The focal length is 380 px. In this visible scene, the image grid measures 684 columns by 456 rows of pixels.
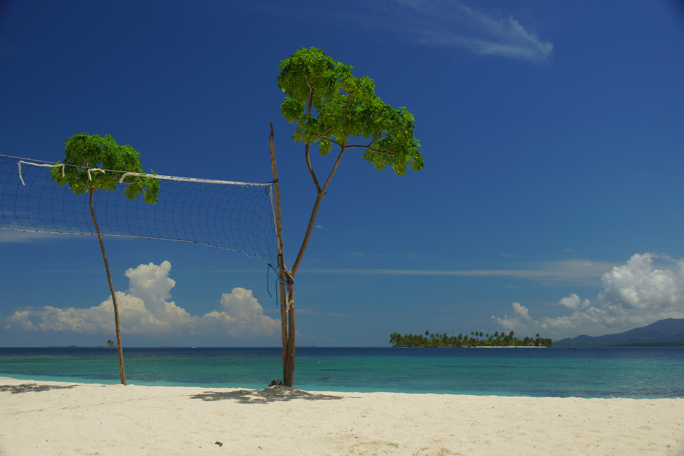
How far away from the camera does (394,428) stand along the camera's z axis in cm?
516

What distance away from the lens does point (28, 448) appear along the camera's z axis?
419 centimetres

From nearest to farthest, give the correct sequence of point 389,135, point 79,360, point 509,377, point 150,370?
point 389,135
point 509,377
point 150,370
point 79,360

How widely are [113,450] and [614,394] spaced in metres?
14.7

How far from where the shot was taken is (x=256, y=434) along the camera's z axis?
490 centimetres

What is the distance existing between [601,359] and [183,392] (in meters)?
50.4

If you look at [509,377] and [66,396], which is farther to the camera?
[509,377]

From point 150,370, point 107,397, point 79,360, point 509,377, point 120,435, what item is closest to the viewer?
point 120,435

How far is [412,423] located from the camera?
549cm

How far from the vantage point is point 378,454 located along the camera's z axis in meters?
4.09

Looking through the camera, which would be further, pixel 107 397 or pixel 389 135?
pixel 389 135

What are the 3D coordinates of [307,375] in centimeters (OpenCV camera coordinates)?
(-186, 789, 2012)

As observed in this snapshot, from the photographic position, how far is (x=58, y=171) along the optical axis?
9320 mm

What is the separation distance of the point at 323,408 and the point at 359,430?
5.46 ft

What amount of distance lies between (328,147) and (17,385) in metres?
9.58

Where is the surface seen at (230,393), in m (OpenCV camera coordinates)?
(-2.29, 3.39, 7.75)

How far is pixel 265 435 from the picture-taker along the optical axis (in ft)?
16.0

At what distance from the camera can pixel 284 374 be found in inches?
339

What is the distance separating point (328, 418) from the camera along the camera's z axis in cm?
580

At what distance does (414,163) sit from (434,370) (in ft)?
61.8

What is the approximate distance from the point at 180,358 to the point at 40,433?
1825 inches

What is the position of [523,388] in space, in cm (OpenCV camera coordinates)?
(706, 626, 1471)

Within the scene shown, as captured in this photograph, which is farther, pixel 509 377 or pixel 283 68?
pixel 509 377
